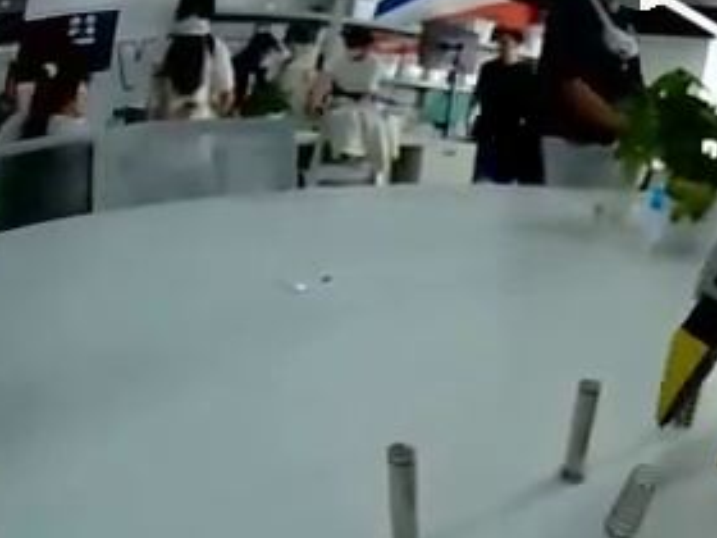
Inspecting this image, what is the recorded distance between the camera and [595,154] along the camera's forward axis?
1.42 m

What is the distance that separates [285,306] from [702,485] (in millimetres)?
390

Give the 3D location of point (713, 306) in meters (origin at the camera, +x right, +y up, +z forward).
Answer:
(0.168, -0.015, 0.219)

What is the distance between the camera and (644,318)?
500 millimetres

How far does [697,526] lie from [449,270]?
1.487 ft

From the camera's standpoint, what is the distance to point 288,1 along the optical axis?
15.516 ft

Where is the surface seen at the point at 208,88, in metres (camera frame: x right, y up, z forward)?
(-0.732, 0.800, 2.307)

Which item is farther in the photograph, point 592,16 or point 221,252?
point 592,16

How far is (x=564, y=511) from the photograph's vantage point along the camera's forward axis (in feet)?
0.77

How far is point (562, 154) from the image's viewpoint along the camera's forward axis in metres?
1.48

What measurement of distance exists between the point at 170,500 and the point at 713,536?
11.04 inches

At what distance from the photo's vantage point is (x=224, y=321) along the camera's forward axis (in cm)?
48.2

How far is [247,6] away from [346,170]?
2.68 metres

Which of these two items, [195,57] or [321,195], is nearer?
[321,195]

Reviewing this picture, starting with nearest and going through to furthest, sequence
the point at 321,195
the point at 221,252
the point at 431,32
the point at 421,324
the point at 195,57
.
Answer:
the point at 421,324
the point at 221,252
the point at 321,195
the point at 195,57
the point at 431,32

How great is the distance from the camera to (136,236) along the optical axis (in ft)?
2.68

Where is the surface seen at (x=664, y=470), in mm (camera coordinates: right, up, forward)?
(171, -116, 258)

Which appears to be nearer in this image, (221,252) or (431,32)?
(221,252)

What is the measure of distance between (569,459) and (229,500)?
0.18m

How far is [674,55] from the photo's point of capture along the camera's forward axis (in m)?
4.22

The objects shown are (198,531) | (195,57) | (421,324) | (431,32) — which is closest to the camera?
(198,531)

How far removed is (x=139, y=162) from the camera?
1100 mm

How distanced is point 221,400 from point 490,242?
0.55m
